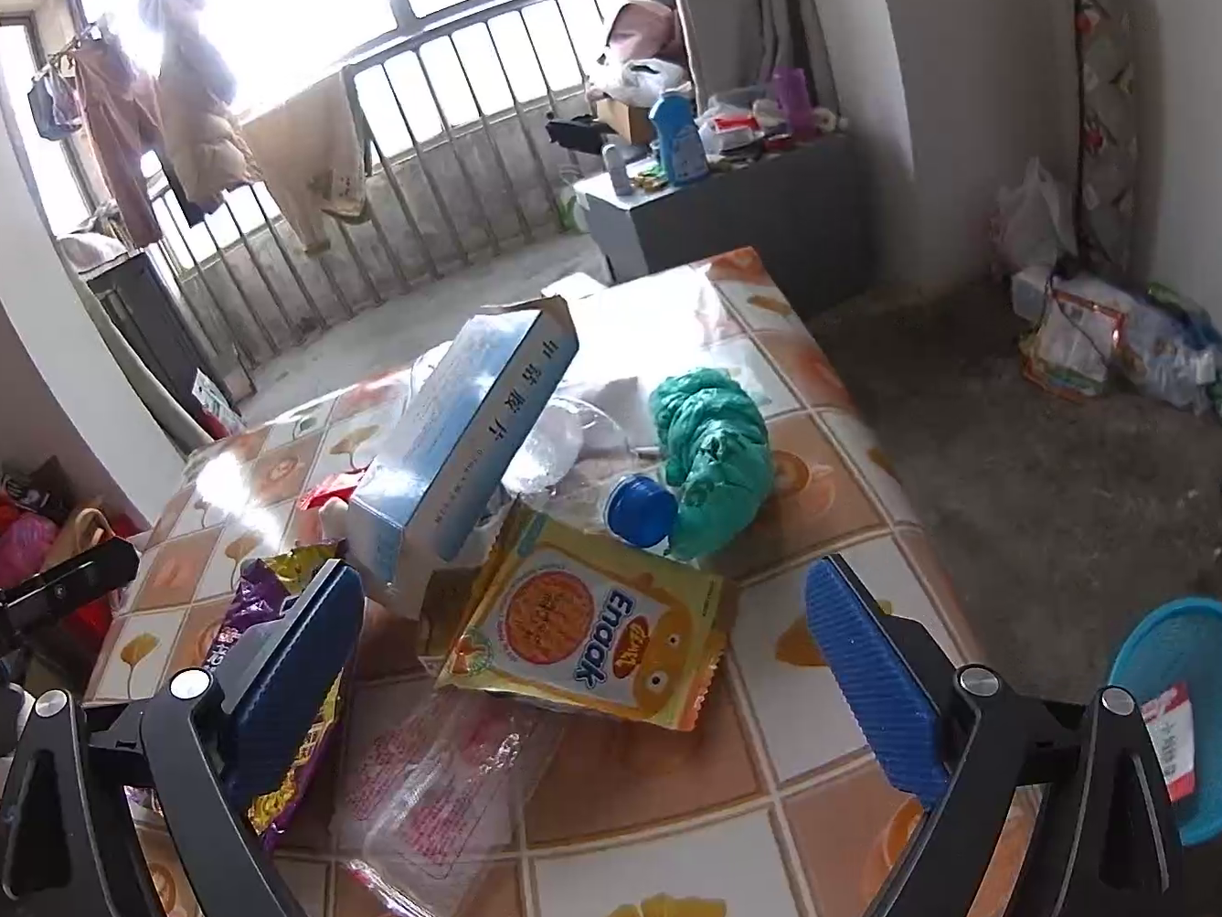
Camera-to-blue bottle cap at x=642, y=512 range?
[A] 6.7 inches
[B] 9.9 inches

B

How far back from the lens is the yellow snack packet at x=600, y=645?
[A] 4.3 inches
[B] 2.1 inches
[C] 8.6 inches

C

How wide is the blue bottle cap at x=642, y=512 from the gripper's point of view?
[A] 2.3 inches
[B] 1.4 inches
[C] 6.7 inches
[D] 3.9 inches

B

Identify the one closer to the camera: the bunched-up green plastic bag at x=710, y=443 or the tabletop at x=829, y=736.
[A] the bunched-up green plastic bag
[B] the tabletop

B

